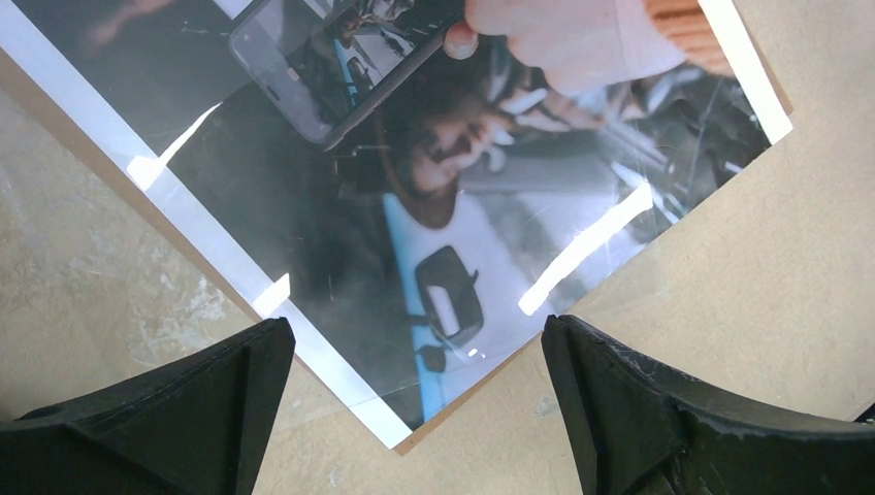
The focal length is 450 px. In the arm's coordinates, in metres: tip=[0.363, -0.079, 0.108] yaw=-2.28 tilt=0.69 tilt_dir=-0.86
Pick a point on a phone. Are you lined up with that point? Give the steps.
Phone: pixel (329, 52)
Going straight down, the gripper lands at: (406, 273)
Offset right in the image ~ -0.037 m
Offset up in the image ~ 0.108 m
Image right, in the arm's axes = (cos(yaw), sin(yaw)) = (cos(-2.28), sin(-2.28)) = (-0.651, -0.759)
Image up, in the arm's axes = (-sin(yaw), cos(yaw)) = (0.759, -0.651)
Move = offset right * image right + offset up * image up = -0.037 * (-0.651, -0.759) + 0.108 * (0.759, -0.651) = (0.106, -0.042) m
Goal = tip + move = (0.363, -0.079) + (0.106, -0.042) = (0.469, -0.121) m
Distance to move = sqrt(0.106**2 + (-0.042)**2) = 0.114 m
Lined up (within 0.02 m)? 0.114 >= 0.02, so no
